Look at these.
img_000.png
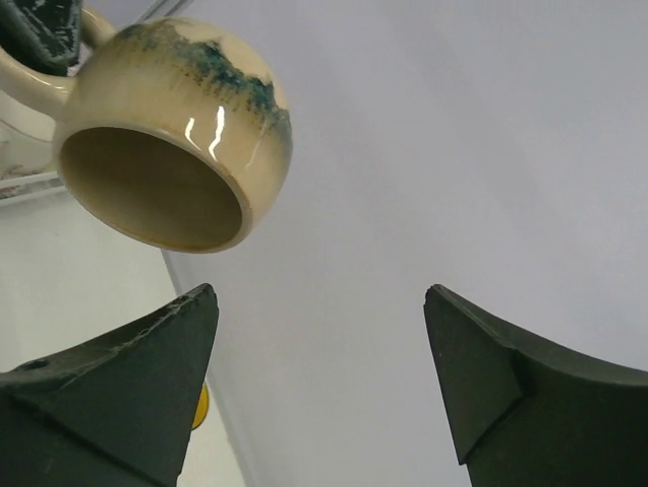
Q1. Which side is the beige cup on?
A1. Left.

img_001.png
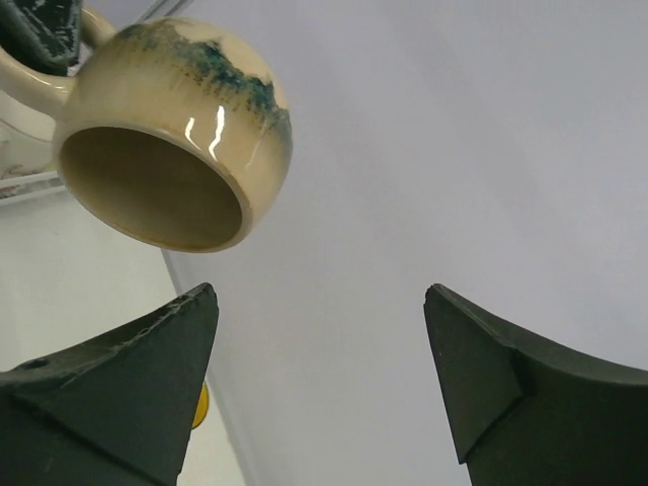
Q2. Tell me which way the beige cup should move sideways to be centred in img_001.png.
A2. Right.

